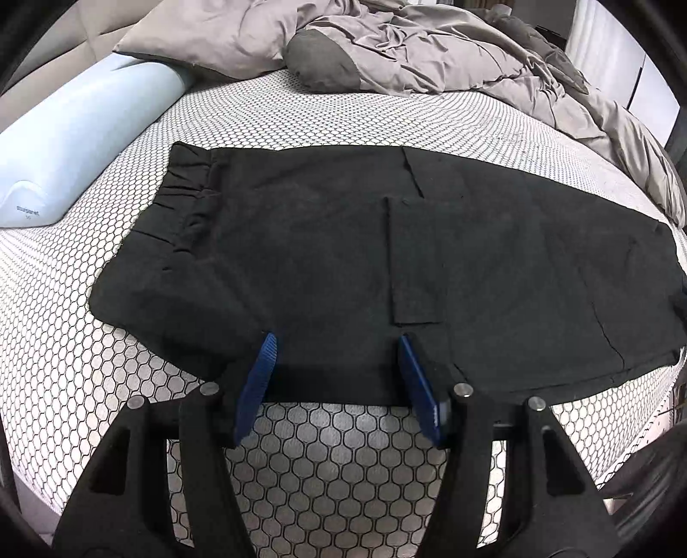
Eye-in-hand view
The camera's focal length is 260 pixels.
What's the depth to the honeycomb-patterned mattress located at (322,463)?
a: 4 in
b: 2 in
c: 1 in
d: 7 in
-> a
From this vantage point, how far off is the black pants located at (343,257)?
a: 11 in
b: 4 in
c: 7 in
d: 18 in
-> c
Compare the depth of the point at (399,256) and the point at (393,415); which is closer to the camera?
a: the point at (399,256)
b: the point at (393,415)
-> b
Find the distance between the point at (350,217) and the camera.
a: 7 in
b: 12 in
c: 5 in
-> a
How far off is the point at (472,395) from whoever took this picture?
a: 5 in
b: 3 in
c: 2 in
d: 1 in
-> b
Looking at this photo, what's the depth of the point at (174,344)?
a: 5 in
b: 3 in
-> a
